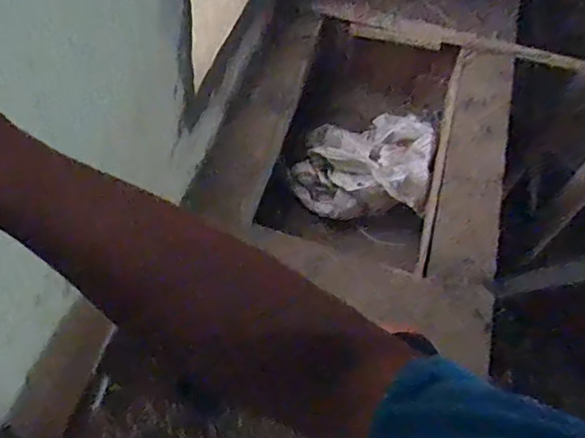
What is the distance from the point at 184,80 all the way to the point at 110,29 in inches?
10.48

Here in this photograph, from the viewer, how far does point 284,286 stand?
31.0 cm

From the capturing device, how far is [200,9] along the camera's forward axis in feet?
3.35

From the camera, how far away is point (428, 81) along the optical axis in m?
1.33

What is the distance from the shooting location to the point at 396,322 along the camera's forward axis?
96.8 centimetres

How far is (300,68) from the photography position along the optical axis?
4.176 ft

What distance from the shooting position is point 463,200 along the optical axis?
1065 millimetres

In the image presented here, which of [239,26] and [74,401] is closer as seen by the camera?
[74,401]

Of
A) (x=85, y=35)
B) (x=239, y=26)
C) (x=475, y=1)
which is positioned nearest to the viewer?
(x=85, y=35)

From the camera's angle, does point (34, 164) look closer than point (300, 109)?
Yes

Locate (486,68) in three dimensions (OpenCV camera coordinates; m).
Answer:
(0.392, -0.306, 1.187)

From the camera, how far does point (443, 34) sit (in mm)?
1284

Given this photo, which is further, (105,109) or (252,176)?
(252,176)

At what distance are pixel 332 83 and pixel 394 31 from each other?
177 millimetres

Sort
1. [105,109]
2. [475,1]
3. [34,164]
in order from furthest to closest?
[475,1], [105,109], [34,164]

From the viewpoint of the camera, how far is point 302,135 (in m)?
1.34

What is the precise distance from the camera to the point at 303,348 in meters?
0.30

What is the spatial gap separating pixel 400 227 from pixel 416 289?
24.9 centimetres

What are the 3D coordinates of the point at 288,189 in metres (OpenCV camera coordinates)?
(-0.010, -0.067, 1.265)

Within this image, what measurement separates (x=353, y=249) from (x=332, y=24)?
0.52 m

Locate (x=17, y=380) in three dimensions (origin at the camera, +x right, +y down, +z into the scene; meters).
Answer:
(-0.305, 0.179, 0.588)

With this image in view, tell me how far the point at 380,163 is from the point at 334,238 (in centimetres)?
19.3

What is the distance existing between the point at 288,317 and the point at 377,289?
0.69 meters
